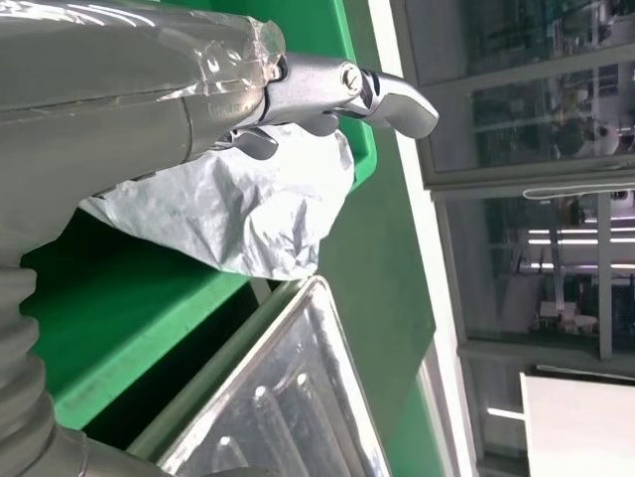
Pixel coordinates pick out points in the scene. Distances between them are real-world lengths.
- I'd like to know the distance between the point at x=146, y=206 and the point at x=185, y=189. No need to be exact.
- about 0.02 metres
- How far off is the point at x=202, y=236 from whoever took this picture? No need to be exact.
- about 0.20 metres
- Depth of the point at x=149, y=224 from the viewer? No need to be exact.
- about 0.20 metres
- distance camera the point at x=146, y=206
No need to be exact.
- about 0.20 metres
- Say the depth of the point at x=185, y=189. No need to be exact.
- about 0.20 metres
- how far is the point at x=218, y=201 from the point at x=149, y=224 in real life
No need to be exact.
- about 0.03 metres
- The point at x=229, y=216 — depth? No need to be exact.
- about 0.20 metres
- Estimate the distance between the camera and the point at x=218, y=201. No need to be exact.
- about 0.20 metres
